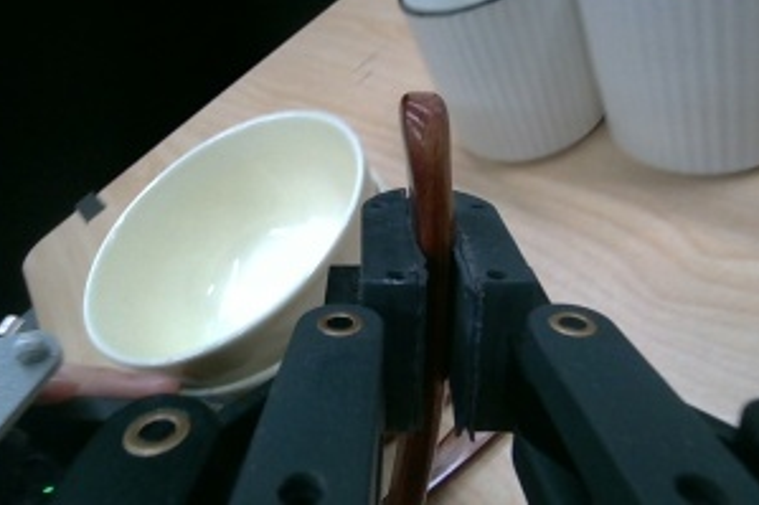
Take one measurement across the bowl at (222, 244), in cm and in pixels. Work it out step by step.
True span: about 11.7 cm
Edges: (138, 369), (329, 115)
Span in pixels = sqrt((329 - 138)^2 + (369 - 115)^2) = 318 px
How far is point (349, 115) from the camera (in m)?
0.404
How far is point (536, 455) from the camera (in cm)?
6.9
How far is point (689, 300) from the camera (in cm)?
19.9
